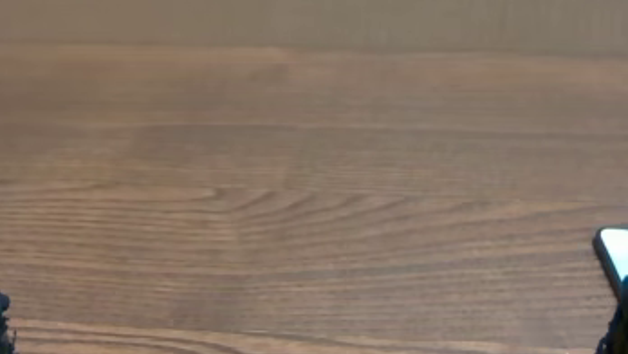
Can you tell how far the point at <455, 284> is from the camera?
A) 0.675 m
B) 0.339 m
B) 0.339 m

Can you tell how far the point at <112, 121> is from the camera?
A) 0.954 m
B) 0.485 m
B) 0.485 m

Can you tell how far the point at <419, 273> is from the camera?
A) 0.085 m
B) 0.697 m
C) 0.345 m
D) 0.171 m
C) 0.345 m

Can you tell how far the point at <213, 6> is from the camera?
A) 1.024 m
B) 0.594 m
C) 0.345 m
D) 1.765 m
B) 0.594 m

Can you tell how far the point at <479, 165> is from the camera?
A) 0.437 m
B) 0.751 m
A) 0.437 m

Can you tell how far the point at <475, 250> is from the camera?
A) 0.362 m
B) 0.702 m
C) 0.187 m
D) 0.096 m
A) 0.362 m

